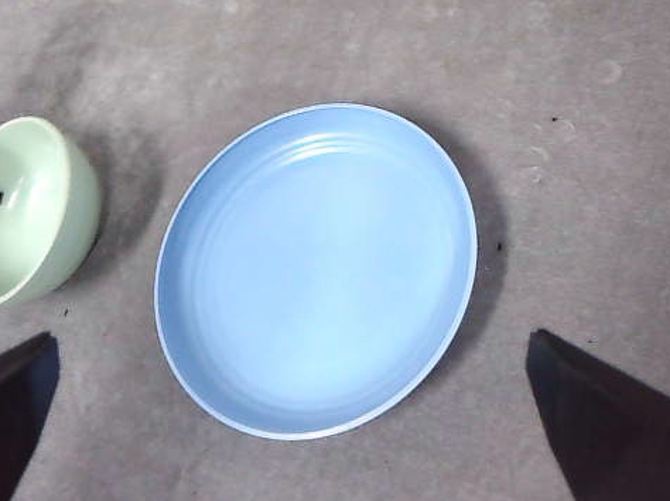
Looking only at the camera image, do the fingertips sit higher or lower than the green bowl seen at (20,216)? lower
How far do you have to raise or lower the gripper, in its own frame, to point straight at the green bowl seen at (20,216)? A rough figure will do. 12 centimetres down
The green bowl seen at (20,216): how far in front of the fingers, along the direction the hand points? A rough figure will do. 36 centimetres
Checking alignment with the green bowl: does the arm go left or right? left
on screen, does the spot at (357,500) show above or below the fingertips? below
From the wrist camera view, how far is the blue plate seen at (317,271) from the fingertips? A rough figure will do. 25 centimetres
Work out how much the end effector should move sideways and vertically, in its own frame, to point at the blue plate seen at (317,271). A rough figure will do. 1 centimetre to the right, 10 centimetres down
